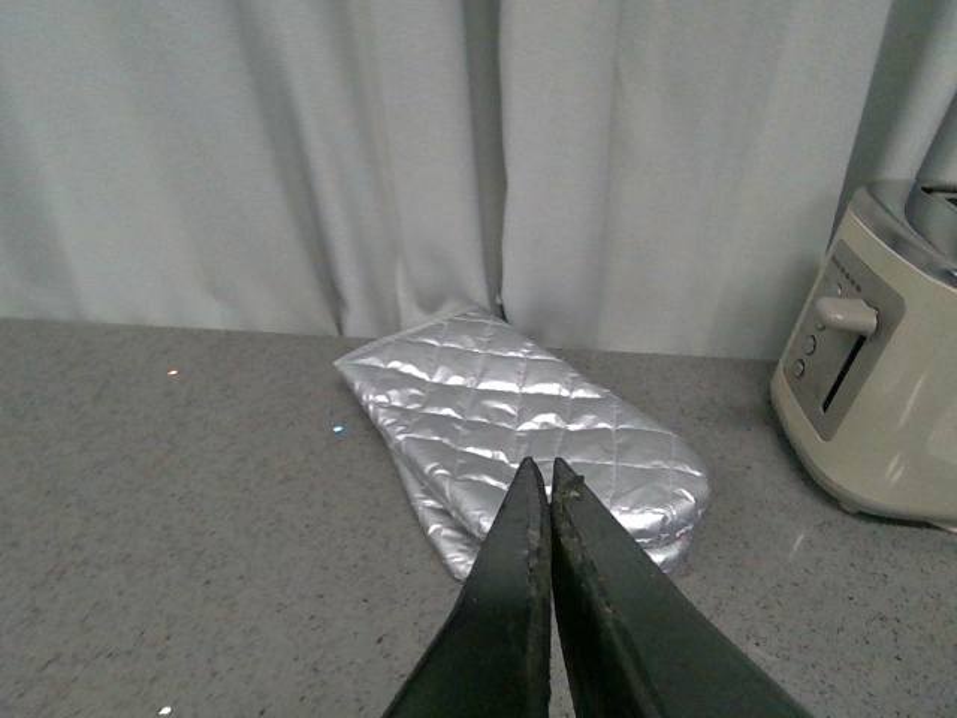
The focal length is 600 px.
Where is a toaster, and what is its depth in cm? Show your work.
Pixel: (865, 373)
Edge pixels: (863, 187), (863, 510)
Apparent size = 510 - 187 = 323 px
Actual size ≈ 20.7 cm
Depth = focal length * actual size / apparent size = 600 * 20.7 / 323 = 38.5 cm
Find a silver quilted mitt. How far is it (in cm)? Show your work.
Pixel: (464, 395)
Edge pixels: (416, 511), (620, 401)
Apparent size = sqrt((620 - 416)^2 + (511 - 401)^2) = 232 px
Actual size ≈ 16.1 cm
Depth = focal length * actual size / apparent size = 600 * 16.1 / 232 = 41.6 cm
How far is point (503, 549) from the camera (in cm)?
7.5
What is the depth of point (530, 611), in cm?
6.6
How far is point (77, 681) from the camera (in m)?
0.297
